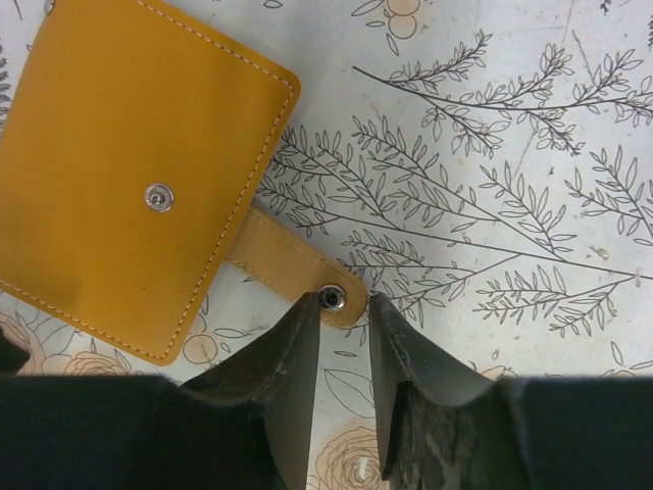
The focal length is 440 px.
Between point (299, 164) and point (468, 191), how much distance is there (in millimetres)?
57

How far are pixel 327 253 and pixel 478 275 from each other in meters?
0.052

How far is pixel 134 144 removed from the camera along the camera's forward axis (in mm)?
139

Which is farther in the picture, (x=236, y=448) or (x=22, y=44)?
(x=22, y=44)

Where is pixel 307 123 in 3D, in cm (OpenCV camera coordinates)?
(-0.6, -4.0, 14.5)

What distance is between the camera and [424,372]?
8.1 centimetres

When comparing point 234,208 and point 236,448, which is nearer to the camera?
point 236,448

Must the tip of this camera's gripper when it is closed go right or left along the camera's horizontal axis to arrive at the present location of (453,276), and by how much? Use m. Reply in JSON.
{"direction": "right", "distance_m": 0.038}

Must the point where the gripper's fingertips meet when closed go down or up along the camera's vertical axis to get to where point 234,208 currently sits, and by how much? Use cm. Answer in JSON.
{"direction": "up", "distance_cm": 3.2}

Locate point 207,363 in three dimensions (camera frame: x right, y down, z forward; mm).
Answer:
(-43, 43, 161)

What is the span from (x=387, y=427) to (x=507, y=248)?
0.084 metres

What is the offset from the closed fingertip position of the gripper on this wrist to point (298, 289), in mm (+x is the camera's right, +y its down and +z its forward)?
(-15, -5, 3)

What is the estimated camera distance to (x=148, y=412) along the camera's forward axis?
3.3cm

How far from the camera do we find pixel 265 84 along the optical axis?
13.6 cm

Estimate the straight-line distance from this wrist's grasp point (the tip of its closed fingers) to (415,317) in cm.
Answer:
2.6

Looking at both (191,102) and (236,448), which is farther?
(191,102)

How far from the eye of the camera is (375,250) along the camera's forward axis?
0.491 ft

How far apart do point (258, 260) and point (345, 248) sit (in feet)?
0.098

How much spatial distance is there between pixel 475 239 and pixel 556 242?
0.089 feet

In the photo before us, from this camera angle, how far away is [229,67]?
0.135 m

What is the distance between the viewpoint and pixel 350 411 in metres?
0.160

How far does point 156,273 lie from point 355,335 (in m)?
0.070

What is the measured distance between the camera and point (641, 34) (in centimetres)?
13.3

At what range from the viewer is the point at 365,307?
15.2cm

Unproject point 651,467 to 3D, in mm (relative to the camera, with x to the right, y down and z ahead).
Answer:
(22, 15, 29)
